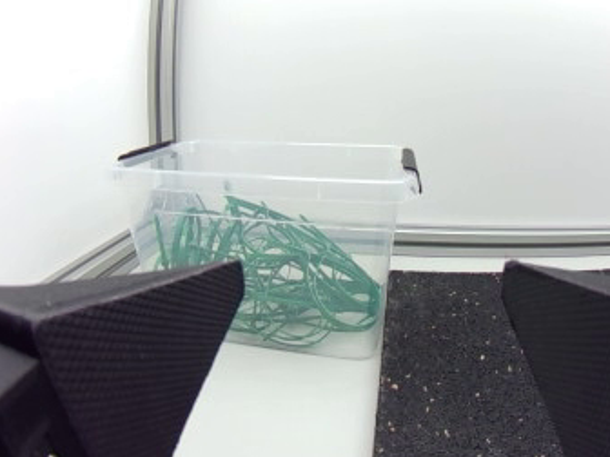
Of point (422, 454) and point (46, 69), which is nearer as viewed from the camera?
point (422, 454)

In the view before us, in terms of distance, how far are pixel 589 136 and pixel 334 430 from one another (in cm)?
56.3

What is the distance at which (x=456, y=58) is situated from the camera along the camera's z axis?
53.3cm

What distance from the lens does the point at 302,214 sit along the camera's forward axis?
31.9 cm

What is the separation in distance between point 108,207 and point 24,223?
16.3 centimetres

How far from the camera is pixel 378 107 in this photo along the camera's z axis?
0.58m

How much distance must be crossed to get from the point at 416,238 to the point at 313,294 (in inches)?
11.38

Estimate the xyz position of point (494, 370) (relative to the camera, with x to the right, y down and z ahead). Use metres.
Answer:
(0.157, 0.130, 0.316)

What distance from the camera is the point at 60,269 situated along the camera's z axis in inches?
17.72

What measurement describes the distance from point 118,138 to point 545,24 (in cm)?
66.1

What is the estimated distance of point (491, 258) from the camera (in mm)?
562

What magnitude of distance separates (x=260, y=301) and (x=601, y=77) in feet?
1.93

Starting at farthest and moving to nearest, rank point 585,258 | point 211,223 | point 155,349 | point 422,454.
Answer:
point 585,258 > point 211,223 > point 422,454 > point 155,349

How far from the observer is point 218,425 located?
292 millimetres

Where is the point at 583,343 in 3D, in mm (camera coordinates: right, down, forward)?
(49, 23, 60)

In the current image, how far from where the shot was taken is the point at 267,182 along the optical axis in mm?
311

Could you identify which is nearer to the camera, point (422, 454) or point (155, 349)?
point (155, 349)

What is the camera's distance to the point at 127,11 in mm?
512

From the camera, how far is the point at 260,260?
348 millimetres

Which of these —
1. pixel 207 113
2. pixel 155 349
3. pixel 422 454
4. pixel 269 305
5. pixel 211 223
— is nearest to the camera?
pixel 155 349

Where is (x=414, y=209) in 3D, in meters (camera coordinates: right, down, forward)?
(0.170, -0.028, 0.624)

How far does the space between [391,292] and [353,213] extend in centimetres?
19.0

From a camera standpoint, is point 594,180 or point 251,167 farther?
point 594,180
